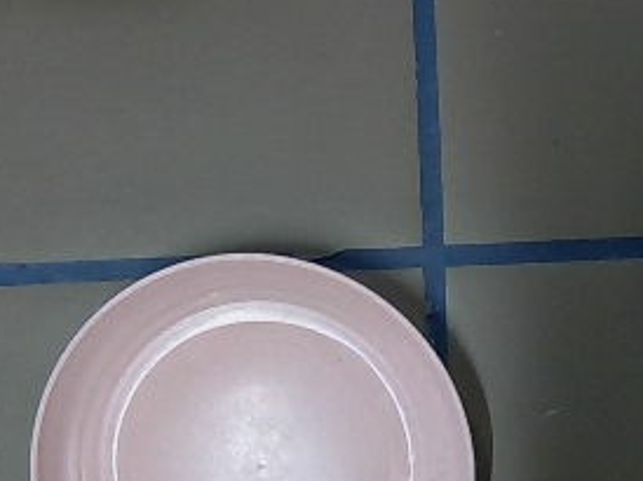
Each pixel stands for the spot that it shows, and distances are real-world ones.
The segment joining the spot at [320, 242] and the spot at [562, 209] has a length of 11.2 cm.
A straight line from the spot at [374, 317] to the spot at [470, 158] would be 8.5 cm long.
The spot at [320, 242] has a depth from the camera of 51.0 cm.
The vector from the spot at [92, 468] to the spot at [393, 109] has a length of 21.8 cm.
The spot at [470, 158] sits 49.9 cm from the camera.
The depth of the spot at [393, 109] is 50.4 cm.
